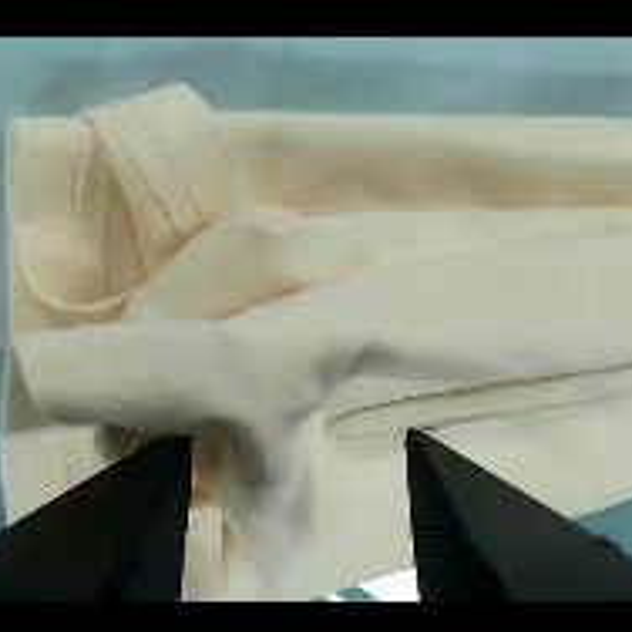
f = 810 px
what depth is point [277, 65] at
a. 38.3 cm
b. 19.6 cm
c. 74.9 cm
b

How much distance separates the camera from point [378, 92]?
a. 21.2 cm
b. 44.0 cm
a

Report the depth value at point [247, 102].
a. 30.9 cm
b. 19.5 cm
b

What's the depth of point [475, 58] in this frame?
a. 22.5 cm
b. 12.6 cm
a

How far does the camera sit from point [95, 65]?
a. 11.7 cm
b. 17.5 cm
b

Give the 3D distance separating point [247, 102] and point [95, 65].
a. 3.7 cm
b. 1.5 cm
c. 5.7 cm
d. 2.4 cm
a

